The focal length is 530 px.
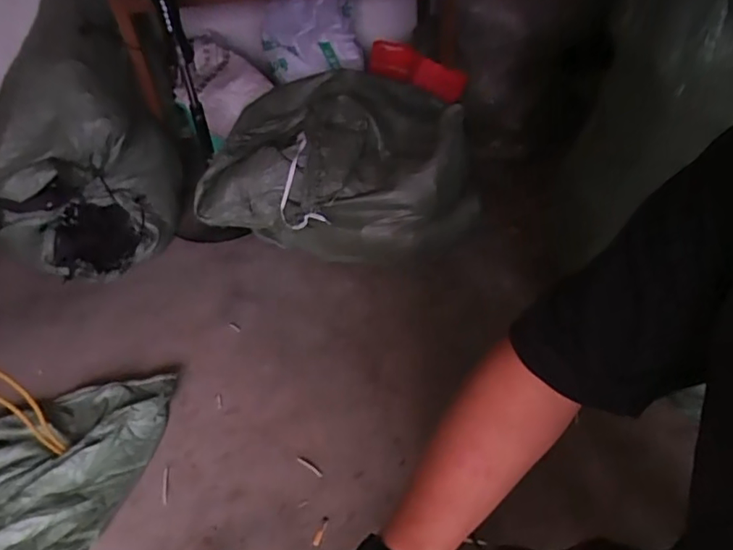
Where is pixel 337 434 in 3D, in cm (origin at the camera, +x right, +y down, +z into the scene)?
(-6.4, 34.8, 116.5)

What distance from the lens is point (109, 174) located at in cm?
189.8

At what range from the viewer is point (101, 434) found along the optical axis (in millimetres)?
1189

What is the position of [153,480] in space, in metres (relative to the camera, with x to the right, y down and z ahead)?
(-0.451, 0.435, 1.133)

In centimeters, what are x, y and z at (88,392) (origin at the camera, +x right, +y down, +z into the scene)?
(-70.5, 29.9, 135.6)

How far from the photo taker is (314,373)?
4.419ft

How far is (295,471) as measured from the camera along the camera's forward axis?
43.31 inches

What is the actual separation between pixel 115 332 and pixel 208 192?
19.82 inches

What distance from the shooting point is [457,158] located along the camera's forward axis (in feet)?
4.704

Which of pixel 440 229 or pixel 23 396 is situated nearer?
pixel 23 396

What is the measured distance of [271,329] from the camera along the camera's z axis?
1.521 m

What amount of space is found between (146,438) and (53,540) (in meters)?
0.262

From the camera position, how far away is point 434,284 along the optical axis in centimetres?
152.2

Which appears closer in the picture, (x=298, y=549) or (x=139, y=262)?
(x=298, y=549)

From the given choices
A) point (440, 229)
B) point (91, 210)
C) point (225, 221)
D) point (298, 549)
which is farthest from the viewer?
point (91, 210)

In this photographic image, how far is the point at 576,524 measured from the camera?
0.970 meters

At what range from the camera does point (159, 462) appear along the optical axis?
1177 millimetres

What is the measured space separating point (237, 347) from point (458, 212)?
725mm

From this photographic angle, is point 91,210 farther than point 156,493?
Yes

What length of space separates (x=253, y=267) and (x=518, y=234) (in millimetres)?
869

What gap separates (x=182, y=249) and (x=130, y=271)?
19.3 cm

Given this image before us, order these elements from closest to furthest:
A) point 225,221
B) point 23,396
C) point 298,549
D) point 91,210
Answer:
point 298,549, point 23,396, point 225,221, point 91,210

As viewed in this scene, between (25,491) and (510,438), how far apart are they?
3.569 feet
